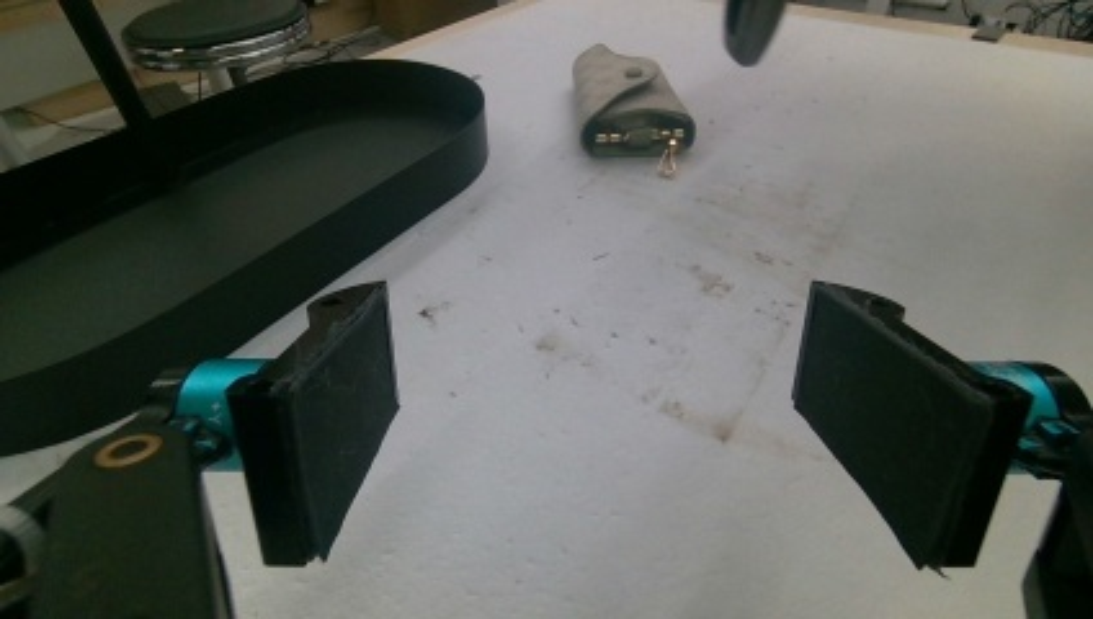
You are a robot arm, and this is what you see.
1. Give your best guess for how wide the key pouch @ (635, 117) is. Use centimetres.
about 5.6 cm
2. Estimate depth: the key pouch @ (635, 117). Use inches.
about 11.7 in
